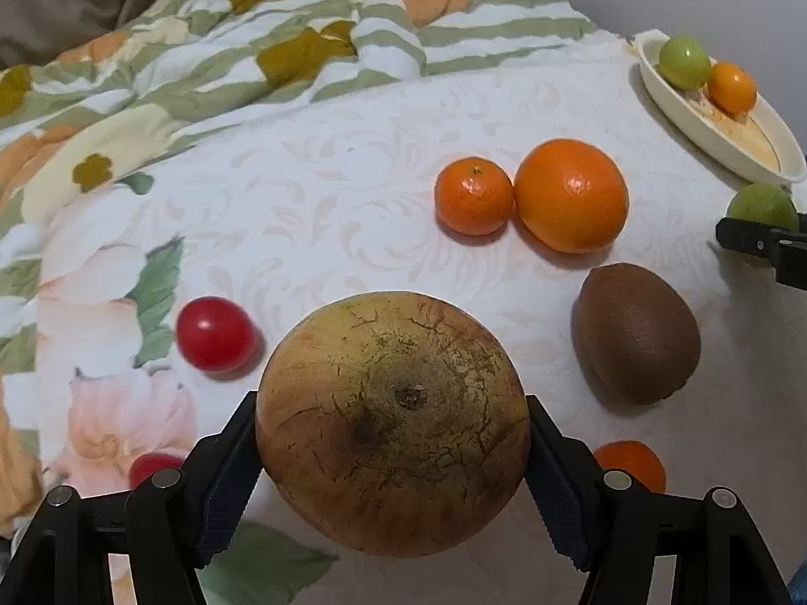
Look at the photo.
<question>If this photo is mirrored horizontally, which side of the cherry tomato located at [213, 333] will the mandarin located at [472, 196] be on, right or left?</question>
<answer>left</answer>
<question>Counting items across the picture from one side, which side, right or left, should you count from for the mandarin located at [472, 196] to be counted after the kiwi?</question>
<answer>right</answer>
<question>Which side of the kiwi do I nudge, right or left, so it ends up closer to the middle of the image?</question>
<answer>right</answer>
